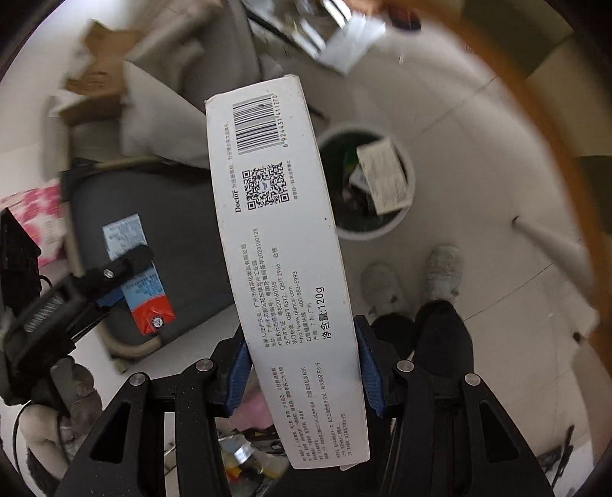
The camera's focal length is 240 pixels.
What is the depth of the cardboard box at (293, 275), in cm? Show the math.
Physical size ~ 4.5 cm
Edge pixels: (232, 288), (343, 265)
Size in pixels = sqrt((343 - 232)**2 + (288 - 265)**2) = 113 px
Distance = focal length * physical size / size in pixels = 240 * 4.5 / 113 = 9.6 cm
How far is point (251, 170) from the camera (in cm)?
9.0
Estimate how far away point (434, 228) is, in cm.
62.3
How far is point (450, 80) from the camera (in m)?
0.437
